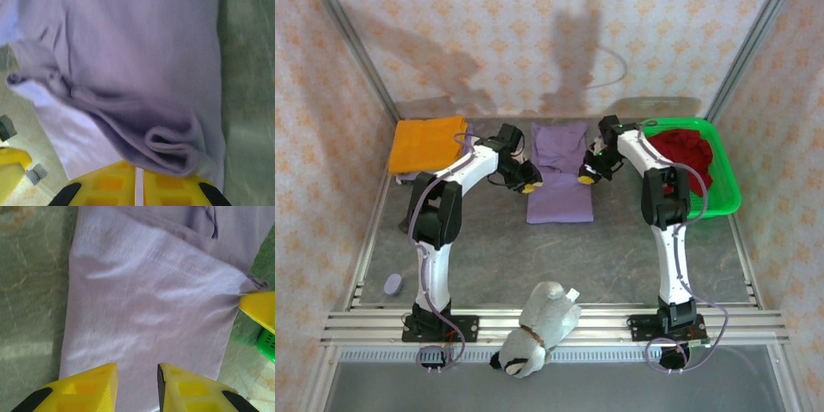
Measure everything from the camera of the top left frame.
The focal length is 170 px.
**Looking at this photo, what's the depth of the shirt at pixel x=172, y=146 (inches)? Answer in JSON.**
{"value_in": 3.2}

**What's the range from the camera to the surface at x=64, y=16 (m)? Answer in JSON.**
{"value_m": 0.101}

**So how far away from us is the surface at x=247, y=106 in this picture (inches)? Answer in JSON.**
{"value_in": 3.2}

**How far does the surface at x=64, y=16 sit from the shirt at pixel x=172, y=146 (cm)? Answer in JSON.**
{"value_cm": 9.7}

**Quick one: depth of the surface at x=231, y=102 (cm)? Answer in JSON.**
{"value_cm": 8.3}

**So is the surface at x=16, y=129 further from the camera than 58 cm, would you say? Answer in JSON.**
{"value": false}

